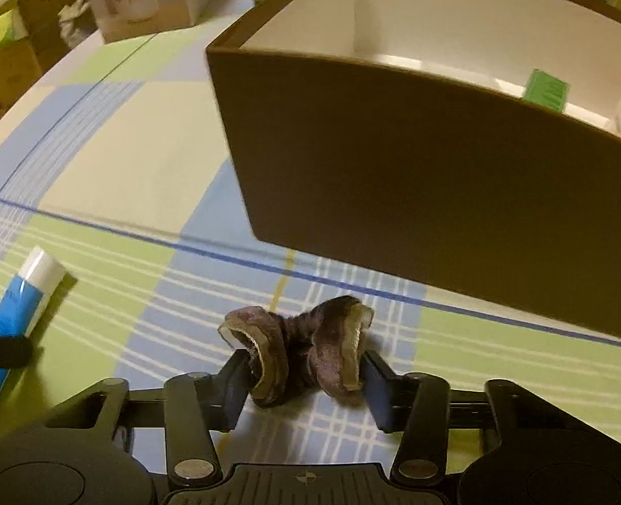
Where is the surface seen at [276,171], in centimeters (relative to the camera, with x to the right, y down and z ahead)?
(-1.5, -3.4, 16.0)

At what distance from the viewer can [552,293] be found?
160 millimetres

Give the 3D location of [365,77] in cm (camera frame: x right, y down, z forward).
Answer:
(1.7, -5.4, 10.8)

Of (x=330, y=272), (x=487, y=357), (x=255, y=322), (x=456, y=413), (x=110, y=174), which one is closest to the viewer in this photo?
(x=456, y=413)

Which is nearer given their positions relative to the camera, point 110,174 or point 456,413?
point 456,413

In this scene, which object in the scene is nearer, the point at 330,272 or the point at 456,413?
the point at 456,413

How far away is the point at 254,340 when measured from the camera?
12.1cm

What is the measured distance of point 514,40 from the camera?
10.33 inches

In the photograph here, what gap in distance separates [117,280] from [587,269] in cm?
24.5

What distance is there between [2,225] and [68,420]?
267 mm

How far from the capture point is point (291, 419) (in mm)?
157

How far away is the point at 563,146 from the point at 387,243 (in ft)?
0.31

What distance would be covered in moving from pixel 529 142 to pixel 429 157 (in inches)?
1.42

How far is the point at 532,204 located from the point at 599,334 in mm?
114

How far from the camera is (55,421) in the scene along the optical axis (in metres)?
0.06

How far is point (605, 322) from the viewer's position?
0.16 metres

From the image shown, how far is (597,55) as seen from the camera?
232 mm

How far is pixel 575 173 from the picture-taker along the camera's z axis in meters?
0.10

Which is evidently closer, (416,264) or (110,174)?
(416,264)

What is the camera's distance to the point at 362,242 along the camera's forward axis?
0.18 metres

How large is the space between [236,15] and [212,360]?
1.388 feet

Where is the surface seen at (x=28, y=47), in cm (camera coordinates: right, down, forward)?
(-74.6, -55.8, 70.1)

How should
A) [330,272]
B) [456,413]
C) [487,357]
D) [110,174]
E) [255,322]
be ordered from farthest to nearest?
[110,174] → [330,272] → [487,357] → [255,322] → [456,413]
